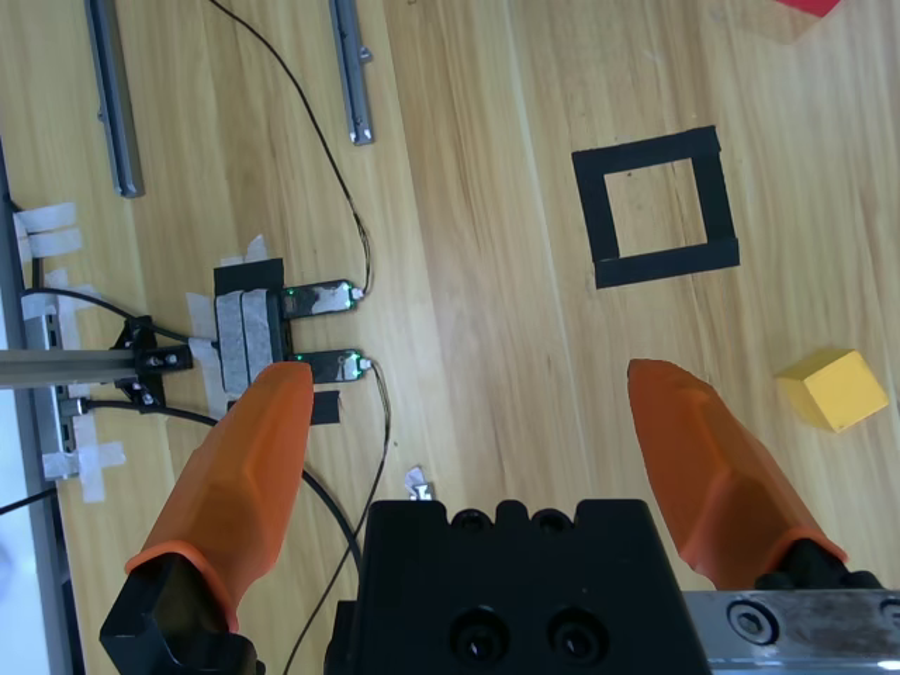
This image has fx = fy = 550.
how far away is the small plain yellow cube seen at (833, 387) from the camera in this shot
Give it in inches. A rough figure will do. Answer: Roughly 14 in from the viewpoint.
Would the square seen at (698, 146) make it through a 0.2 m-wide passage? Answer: Yes
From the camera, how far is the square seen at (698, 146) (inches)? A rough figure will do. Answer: Depth: 15 in.
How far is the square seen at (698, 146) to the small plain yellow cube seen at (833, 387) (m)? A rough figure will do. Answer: 0.19 m
